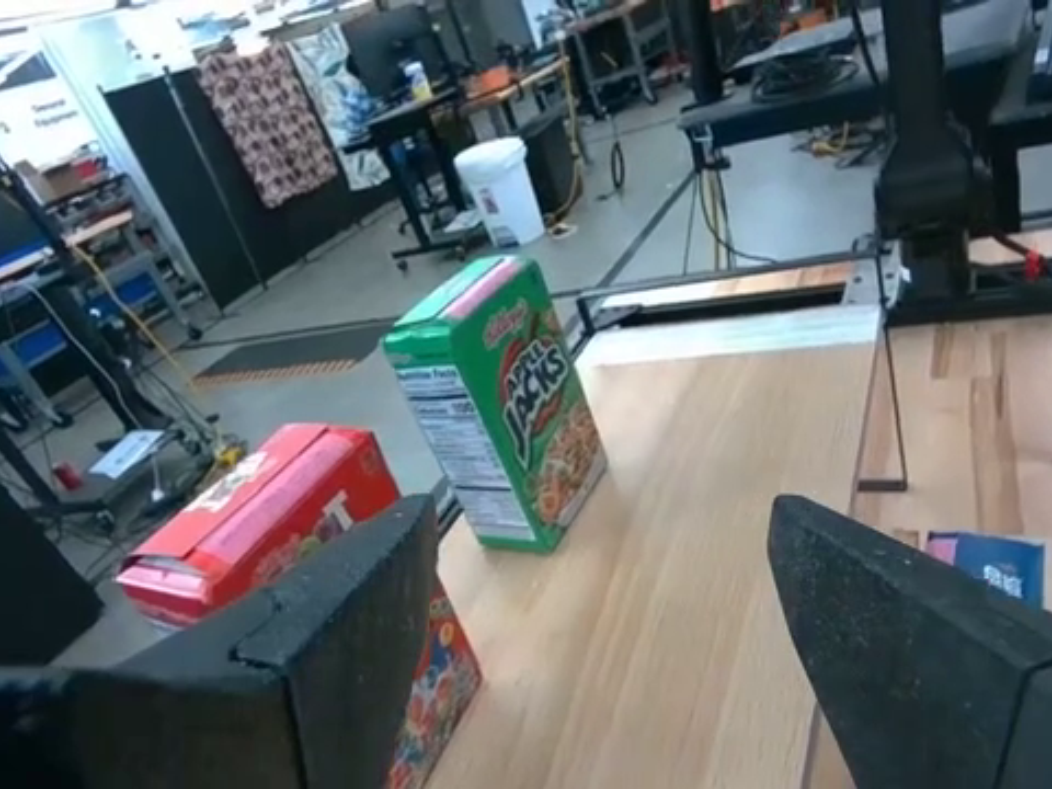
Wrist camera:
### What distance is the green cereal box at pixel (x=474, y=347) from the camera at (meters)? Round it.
It's 0.29 m away.

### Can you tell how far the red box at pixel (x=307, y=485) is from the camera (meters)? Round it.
Maybe 0.21 m.

